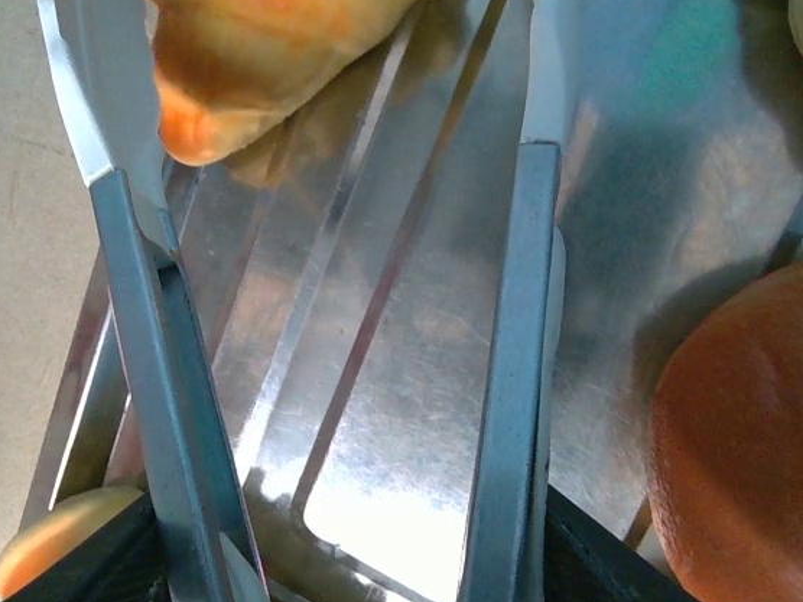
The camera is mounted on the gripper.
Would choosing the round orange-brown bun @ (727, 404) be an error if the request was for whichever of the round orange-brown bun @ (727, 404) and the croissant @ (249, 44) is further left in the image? Yes
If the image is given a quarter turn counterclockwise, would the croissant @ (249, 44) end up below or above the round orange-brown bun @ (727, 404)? Below
